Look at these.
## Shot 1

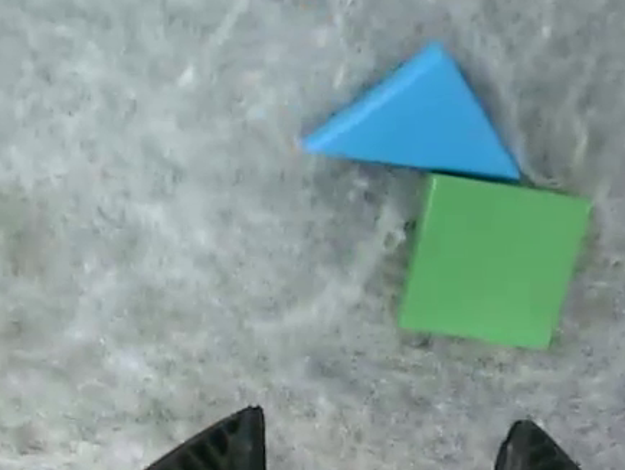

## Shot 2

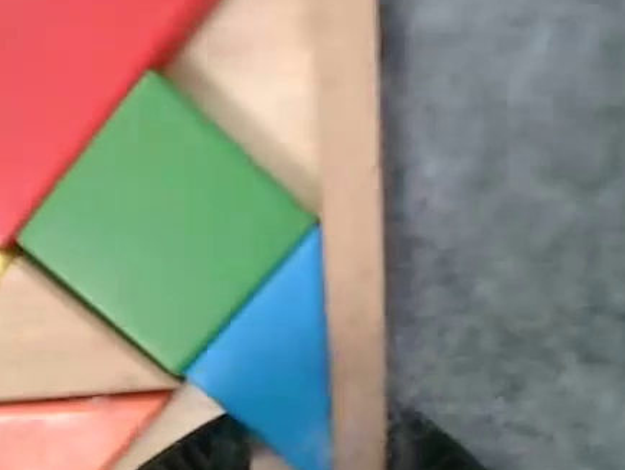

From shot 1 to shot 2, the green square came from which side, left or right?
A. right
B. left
A
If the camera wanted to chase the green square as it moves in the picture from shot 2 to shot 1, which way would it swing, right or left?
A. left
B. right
B
